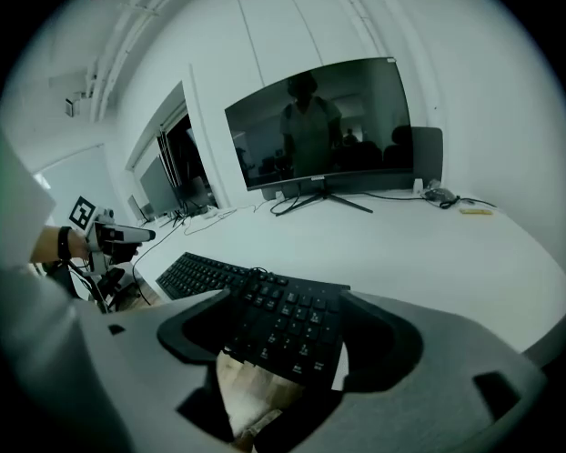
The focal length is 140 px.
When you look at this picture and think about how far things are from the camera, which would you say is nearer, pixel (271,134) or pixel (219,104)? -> Pixel (271,134).
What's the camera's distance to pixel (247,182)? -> 56.3 centimetres.
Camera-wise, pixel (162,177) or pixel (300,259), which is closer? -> Pixel (300,259).
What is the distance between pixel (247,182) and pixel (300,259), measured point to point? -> 42.5 centimetres.
